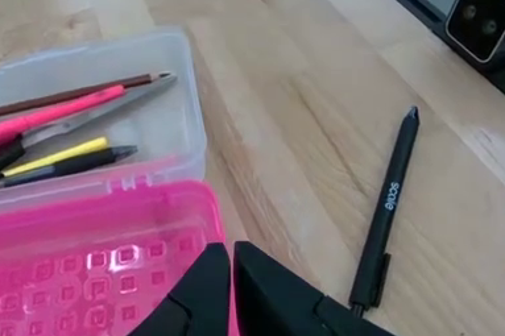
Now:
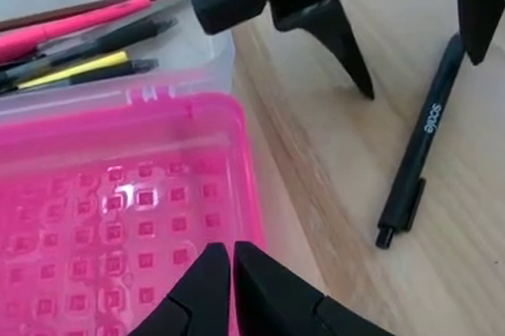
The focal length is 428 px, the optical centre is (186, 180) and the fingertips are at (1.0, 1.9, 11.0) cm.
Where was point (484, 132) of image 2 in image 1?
[439, 206]
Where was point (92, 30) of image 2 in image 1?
[73, 118]
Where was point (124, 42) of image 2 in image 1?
[104, 129]
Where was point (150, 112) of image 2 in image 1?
[130, 200]
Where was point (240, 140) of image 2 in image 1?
[215, 223]
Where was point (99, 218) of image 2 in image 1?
[83, 302]
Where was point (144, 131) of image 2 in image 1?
[124, 216]
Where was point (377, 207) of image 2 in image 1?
[347, 285]
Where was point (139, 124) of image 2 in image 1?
[118, 210]
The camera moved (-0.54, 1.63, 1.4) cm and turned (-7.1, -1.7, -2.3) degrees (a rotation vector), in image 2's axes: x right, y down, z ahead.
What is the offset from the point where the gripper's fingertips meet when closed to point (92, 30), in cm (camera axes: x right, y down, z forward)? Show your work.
In image 1: (73, 118)
Lens distortion: small
Corrected for the turn = (73, 118) rotated by (7.1, 1.7, 2.3) degrees = (87, 59)
Shift in y = 59 - 30 = 29 px
Pixels from centre = 59 - 180 = -121 px
Depth = (focal length * move down - pixels from centre * move ahead) / shift = (428 * 1.63 - (-121) * 1.4) / 29 = (697.64 - (-169.4)) / 29 = 867.04 / 29 = 29.9 cm
Right of the camera = (x - centre x) * depth / focal length = (92 - 186) * 29.9 / 428 = -6.6 cm
Down from the camera = (y - centre y) * depth / focal length = (30 - 180) * 29.9 / 428 = -10.5 cm
From the fingertips = (right, down, depth) - fingertips = (-6.6, -10.5, 29.9) - (1.0, 1.9, 11.0) = (-7.6, -12.4, 18.9) cm
If I closed now, would that point be between the fingertips? no
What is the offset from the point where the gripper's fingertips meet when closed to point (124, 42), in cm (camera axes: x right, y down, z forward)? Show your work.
In image 1: (104, 129)
Lens distortion: small
Corrected for the turn = (104, 129) rotated by (7.1, 1.7, 2.3) degrees = (119, 71)
Shift in y = 71 - 42 = 29 px
Pixels from centre = 71 - 180 = -109 px
Depth = (focal length * move down - pixels from centre * move ahead) / shift = (428 * 1.63 - (-109) * 1.4) / 29 = (697.64 - (-152.6)) / 29 = 850.24 / 29 = 29.3 cm
Right of the camera = (x - centre x) * depth / focal length = (124 - 186) * 29.3 / 428 = -4.2 cm
Down from the camera = (y - centre y) * depth / focal length = (42 - 180) * 29.3 / 428 = -9.4 cm
From the fingertips = (right, down, depth) - fingertips = (-4.2, -9.4, 29.3) - (1.0, 1.9, 11.0) = (-5.2, -11.3, 18.3) cm
If I closed now, would that point be between the fingertips? no
